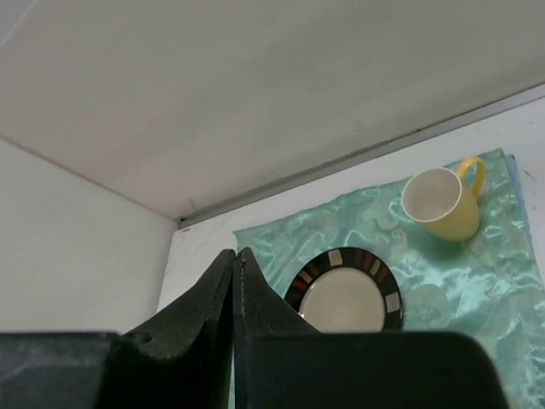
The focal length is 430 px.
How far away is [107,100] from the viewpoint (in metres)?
0.761

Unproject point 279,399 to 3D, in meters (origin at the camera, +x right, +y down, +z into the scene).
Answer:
(0.000, 0.014, 0.030)

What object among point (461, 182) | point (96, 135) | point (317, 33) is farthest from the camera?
point (96, 135)

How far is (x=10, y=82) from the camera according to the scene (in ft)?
2.417

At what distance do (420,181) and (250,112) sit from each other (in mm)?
326

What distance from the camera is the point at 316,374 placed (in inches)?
1.25

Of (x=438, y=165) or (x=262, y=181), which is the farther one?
(x=262, y=181)

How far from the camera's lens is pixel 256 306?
3.57 inches

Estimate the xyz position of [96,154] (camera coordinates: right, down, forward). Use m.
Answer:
(-0.389, -0.111, 0.920)

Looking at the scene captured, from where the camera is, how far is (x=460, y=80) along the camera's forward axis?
0.661 meters

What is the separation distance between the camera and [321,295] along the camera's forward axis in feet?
2.375

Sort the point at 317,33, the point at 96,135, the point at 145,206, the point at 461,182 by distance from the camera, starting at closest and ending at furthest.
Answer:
the point at 461,182 → the point at 317,33 → the point at 96,135 → the point at 145,206

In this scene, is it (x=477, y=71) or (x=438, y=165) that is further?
(x=438, y=165)

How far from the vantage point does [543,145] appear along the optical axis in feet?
1.966

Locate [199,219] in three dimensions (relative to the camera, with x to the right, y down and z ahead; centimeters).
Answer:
(-18.8, 3.7, 109.5)

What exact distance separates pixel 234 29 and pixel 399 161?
35.8 cm

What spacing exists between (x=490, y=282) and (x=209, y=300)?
55.8cm

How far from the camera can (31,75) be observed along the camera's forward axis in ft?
2.360

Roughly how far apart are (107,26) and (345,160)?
19.01 inches

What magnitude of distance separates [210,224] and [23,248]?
415mm

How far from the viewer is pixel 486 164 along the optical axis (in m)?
0.636

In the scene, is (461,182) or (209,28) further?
(209,28)

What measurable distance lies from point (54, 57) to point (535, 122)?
75.0cm
